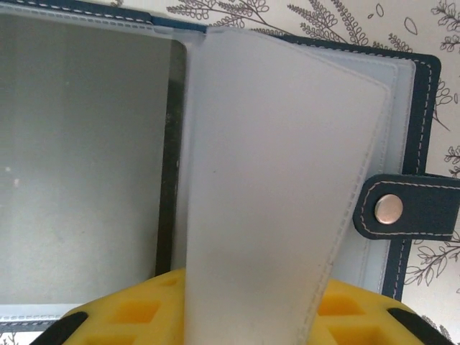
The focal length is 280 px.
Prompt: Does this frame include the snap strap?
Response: Yes.

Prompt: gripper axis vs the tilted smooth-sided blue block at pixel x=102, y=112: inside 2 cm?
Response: I can't answer that: there isn't a tilted smooth-sided blue block in the photo.

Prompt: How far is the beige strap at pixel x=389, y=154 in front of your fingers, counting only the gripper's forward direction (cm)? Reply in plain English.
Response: There isn't a beige strap in this view.

